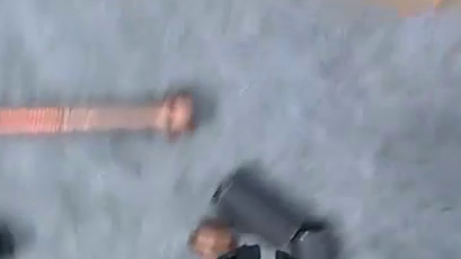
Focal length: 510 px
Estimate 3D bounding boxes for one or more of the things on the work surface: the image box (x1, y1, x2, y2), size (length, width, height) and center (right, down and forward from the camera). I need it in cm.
black metallic cylinder: [213, 168, 305, 248], [3.6, 2.2, 1.7], [1.1, 3.2, 20.8] cm

